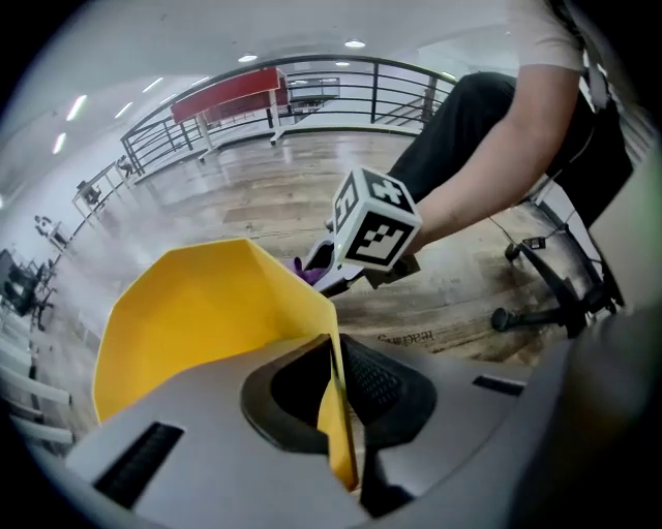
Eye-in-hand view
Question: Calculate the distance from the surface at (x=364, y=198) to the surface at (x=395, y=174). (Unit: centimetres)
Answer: 34.2 cm

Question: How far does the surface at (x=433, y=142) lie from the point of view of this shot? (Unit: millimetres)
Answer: 265 mm

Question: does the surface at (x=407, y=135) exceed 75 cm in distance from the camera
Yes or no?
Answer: yes

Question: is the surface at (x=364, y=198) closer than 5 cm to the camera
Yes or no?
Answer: no

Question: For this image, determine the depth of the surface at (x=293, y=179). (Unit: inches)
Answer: 31.8 in

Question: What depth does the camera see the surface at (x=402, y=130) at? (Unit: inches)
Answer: 67.2 in

